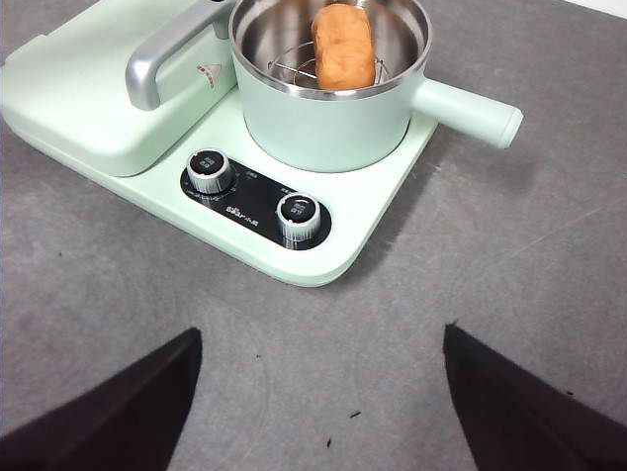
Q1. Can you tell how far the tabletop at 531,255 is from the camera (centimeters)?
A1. Its depth is about 40.0 cm.

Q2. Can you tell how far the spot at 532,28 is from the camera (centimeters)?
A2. Its depth is about 57.9 cm.

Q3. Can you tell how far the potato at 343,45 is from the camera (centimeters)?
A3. Its depth is about 34.4 cm.

